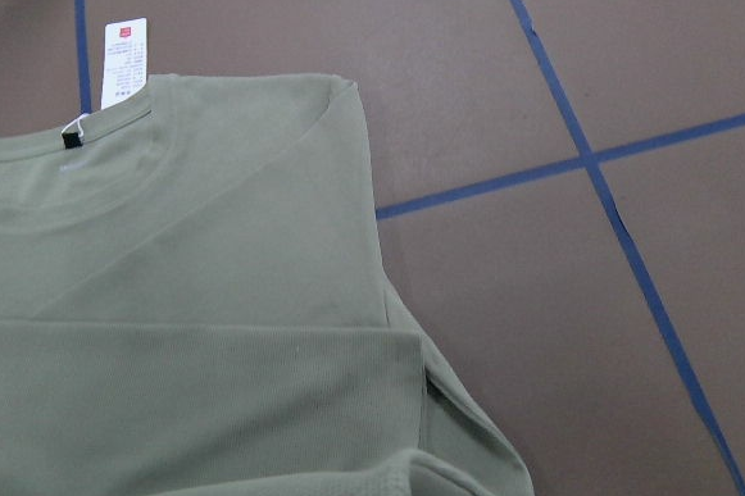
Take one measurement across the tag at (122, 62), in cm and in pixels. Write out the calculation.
True size ≈ 4.0 cm
Edge pixels: (104, 62), (145, 64)
Size in pixels = √((145 - 104)² + (64 - 62)²) = 41 px
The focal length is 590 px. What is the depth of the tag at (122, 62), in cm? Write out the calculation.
Depth = focal length × true size / size in pixels = 590 × 4.0 / 41 = 57.6 cm
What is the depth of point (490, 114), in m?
0.489
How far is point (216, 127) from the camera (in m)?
0.509
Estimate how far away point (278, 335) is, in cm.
42.8
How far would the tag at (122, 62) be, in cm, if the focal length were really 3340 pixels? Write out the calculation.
Depth = focal length × true size / size in pixels = 3340 × 4.0 / 41 = 325.9 cm
